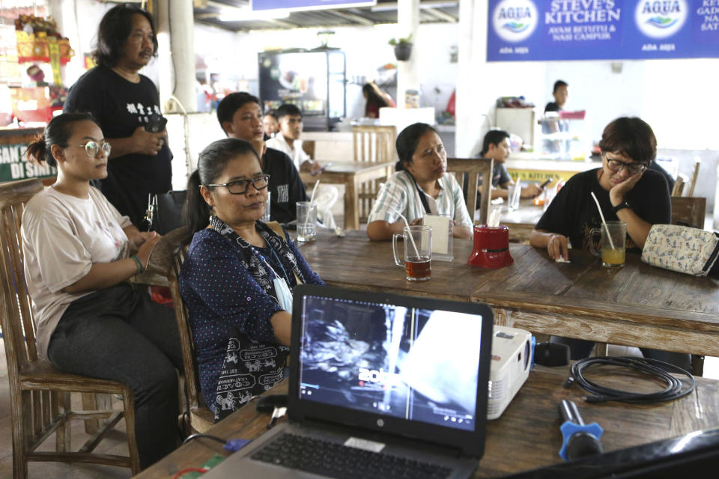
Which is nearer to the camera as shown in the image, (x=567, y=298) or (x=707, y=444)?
(x=707, y=444)

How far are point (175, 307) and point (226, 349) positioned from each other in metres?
0.21

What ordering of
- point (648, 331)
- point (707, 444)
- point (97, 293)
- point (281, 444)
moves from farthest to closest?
point (97, 293) → point (648, 331) → point (281, 444) → point (707, 444)

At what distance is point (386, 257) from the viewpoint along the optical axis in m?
2.36

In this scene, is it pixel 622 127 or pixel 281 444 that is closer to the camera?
pixel 281 444

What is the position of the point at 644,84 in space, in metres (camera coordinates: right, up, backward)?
(4.27, 2.33, -9.88)

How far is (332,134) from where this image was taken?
823 cm

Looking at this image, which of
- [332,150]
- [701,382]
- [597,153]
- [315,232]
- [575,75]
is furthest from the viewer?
[575,75]

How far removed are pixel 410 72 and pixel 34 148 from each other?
5862mm

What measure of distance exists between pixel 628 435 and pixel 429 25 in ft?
41.5

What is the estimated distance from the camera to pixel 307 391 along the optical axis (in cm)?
111

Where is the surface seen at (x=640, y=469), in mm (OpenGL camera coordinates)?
(245, -201, -575)

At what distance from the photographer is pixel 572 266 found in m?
2.17

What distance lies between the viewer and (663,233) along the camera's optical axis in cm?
207

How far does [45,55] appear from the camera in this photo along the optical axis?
260 inches

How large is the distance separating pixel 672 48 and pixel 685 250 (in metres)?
3.44

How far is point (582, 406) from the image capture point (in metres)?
1.20

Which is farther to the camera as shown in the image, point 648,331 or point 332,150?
point 332,150

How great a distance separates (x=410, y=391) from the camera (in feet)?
3.37

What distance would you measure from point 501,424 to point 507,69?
665 centimetres

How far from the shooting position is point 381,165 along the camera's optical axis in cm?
549

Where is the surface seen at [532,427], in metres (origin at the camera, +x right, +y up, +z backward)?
(0.30, -0.32, -1.13)

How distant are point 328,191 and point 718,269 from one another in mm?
3567
